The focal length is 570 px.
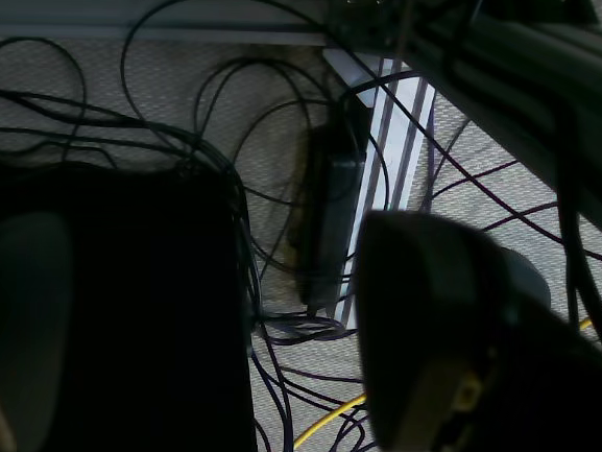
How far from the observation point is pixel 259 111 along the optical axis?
63.6 cm

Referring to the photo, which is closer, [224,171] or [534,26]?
[534,26]

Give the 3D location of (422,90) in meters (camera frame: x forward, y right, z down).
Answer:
(0.627, 0.122, -0.138)

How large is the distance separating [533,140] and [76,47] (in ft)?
1.515

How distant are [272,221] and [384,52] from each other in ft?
0.756

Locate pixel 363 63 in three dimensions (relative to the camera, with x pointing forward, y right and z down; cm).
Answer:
(60.5, 6.0, -16.2)

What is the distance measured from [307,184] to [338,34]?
0.568 feet

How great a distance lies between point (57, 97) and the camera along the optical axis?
0.599m

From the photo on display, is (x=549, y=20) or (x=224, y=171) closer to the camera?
(x=549, y=20)

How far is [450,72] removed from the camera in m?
0.372

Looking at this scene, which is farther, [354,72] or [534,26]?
[354,72]

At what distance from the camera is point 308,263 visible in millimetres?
703

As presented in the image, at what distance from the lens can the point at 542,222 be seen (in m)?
0.780

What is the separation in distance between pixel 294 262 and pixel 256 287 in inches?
2.38

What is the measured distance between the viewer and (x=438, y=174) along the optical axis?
719 millimetres

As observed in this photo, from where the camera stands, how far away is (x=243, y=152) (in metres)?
0.655

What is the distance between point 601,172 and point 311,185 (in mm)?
423

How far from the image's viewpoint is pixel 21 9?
52.9cm

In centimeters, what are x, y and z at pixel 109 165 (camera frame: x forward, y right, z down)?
(64.1, -22.2, -7.0)

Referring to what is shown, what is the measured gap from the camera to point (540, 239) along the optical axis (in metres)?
0.792

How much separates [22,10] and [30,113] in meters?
0.113
